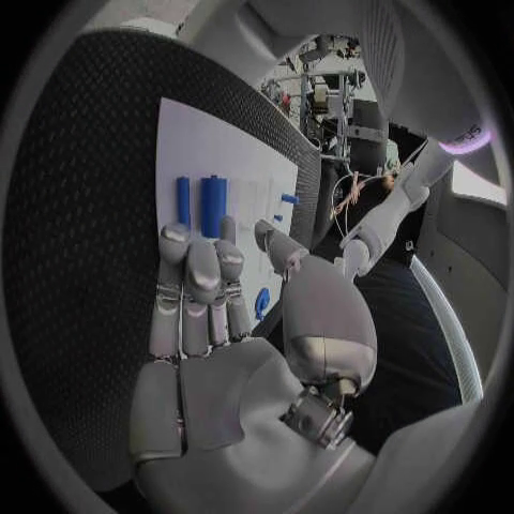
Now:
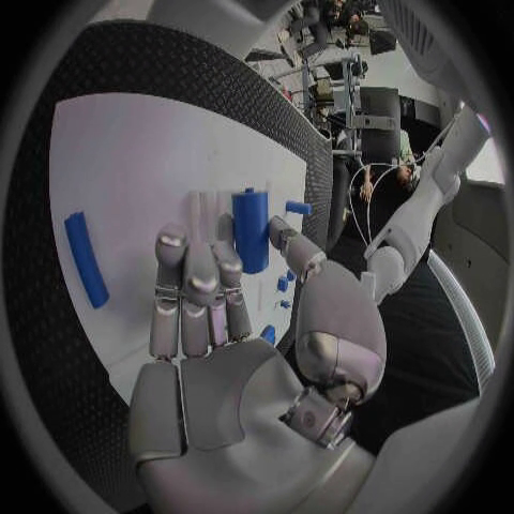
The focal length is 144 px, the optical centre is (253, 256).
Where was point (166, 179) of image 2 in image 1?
[219, 170]
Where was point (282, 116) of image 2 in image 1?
[283, 133]
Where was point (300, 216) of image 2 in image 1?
[291, 206]
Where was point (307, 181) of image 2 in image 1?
[298, 181]
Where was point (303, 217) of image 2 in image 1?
[293, 209]
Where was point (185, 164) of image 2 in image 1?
[229, 163]
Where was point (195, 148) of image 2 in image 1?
[234, 154]
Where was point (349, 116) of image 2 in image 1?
[341, 125]
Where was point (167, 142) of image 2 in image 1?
[221, 148]
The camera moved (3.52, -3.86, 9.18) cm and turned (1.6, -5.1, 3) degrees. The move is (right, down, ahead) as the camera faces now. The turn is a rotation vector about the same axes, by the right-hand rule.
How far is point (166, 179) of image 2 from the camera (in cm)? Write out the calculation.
Match in image 1: (219, 170)
Lens distortion: too large to triangulate
Estimated depth ~ 9.8 cm
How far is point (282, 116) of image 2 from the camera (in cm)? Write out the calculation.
Match in image 1: (283, 133)
Lens distortion: too large to triangulate
Estimated depth ~ 20.2 cm
